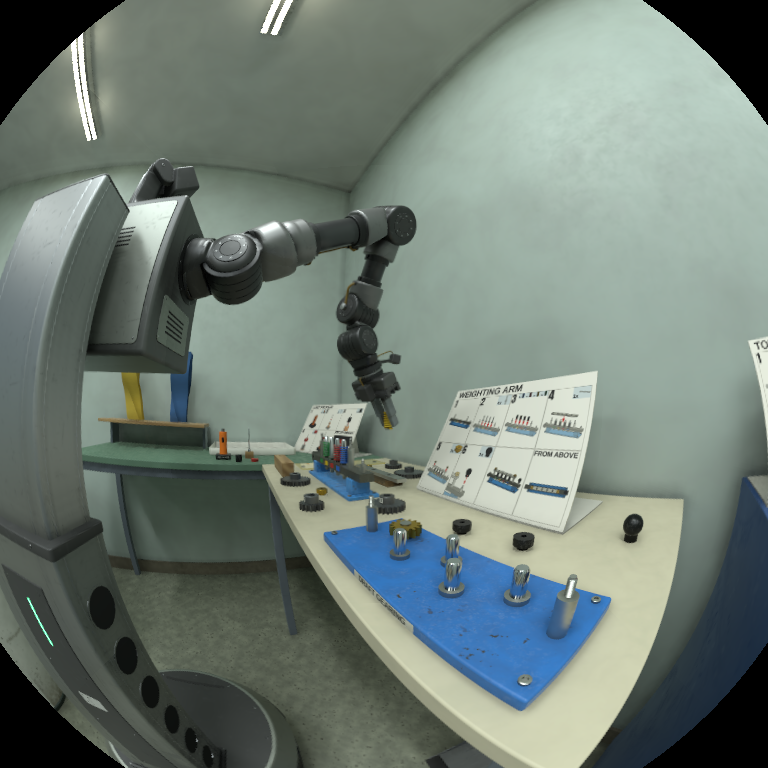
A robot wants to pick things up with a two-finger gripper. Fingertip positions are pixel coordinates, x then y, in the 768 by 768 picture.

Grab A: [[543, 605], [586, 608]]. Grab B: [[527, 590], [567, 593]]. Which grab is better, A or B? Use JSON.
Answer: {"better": "A", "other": "misses"}

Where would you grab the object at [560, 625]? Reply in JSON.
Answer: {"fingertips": [[540, 605], [588, 611]]}

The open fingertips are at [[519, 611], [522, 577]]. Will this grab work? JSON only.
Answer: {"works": true}

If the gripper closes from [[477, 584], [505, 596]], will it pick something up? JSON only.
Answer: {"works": false, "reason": "finger_hits_object"}

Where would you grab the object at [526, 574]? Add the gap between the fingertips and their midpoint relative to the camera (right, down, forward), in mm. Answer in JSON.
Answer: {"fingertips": [[498, 592], [537, 594]], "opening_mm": 38, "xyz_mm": [122, 191, 183]}

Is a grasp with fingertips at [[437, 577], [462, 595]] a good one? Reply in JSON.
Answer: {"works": true}

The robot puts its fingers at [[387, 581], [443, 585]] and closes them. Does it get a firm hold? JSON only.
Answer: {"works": false, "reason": "finger_hits_object"}

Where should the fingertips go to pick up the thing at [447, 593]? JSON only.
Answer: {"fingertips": [[433, 585], [470, 586]]}

